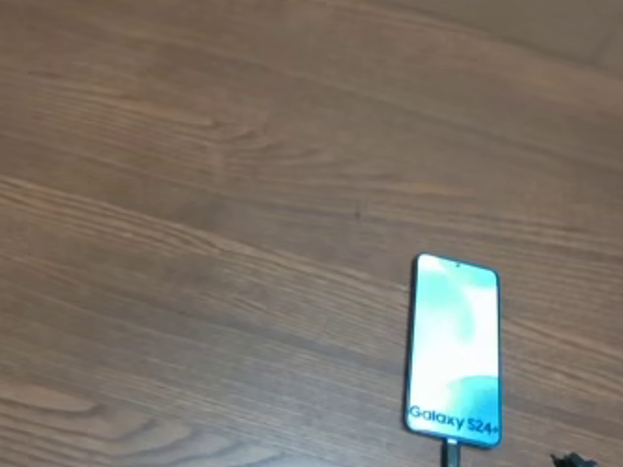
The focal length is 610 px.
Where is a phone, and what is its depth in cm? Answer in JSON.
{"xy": [456, 374], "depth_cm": 47.5}
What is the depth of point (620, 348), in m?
0.524
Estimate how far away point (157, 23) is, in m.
0.615
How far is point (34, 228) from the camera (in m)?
0.479
